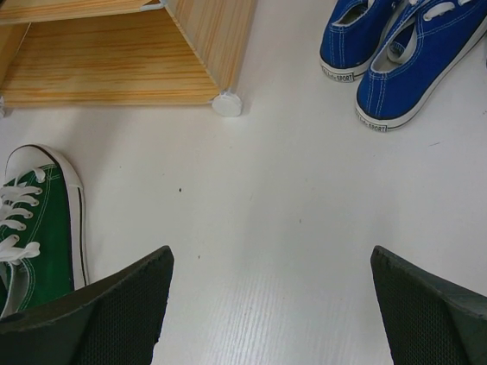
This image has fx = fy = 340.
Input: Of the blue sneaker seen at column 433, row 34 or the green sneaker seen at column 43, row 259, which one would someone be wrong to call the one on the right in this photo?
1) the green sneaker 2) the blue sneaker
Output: 1
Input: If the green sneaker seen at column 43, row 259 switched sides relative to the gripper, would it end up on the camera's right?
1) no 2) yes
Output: 2
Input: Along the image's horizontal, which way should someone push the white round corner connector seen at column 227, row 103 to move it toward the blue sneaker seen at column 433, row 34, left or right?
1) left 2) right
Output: 2
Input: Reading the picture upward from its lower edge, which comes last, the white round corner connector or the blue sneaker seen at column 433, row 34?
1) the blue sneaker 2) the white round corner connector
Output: 1
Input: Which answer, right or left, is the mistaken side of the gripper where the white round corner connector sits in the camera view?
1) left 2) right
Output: 2
